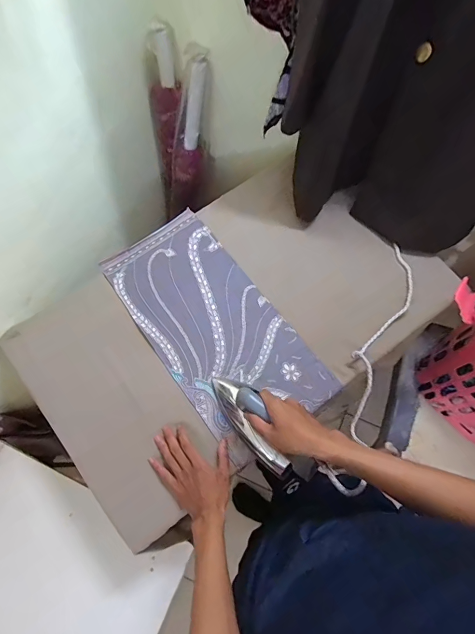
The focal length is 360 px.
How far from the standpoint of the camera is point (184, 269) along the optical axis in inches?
28.97

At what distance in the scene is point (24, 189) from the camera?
0.66 meters

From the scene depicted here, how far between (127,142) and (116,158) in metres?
0.04

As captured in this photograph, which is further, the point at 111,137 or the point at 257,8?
the point at 111,137

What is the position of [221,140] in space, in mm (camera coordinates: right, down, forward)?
(-41, -407, 903)

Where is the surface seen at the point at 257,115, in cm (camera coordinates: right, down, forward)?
(3.7, -41.0, 80.4)

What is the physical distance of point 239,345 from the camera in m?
0.68

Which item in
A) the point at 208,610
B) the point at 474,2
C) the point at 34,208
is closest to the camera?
the point at 208,610

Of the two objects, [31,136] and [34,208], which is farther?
[34,208]

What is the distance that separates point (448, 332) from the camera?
1.07 m

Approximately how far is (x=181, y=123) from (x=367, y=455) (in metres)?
0.82

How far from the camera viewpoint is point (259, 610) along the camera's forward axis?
1.335 ft

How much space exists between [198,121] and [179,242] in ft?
1.08

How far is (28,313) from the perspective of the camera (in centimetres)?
73.1

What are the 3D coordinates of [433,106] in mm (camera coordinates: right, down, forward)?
(280, -297, 573)

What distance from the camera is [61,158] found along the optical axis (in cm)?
70.3

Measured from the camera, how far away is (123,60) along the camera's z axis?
74.3 centimetres

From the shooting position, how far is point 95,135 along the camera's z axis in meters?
0.76

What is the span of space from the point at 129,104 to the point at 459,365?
2.982 ft

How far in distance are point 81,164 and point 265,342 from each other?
0.51 meters

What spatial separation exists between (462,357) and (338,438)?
510 millimetres

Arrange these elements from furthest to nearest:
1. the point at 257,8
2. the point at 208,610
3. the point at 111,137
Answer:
the point at 111,137 → the point at 257,8 → the point at 208,610

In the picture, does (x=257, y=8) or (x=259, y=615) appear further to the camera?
(x=257, y=8)
